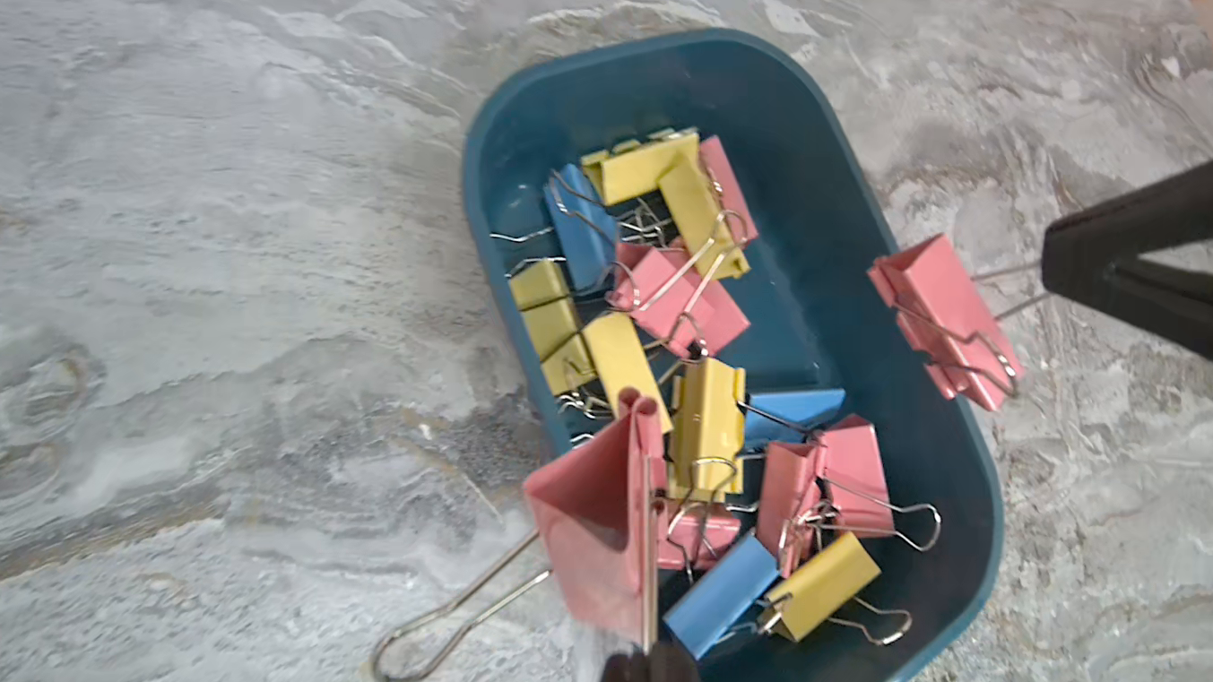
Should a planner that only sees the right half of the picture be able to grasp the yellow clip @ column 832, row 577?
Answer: yes
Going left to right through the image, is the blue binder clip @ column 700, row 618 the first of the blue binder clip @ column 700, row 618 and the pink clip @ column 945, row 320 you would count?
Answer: yes
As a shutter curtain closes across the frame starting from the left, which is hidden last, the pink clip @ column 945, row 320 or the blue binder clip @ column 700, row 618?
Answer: the pink clip
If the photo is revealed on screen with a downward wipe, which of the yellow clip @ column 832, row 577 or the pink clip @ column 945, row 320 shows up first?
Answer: the pink clip
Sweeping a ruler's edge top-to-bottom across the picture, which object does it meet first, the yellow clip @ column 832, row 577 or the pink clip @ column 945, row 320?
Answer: the pink clip
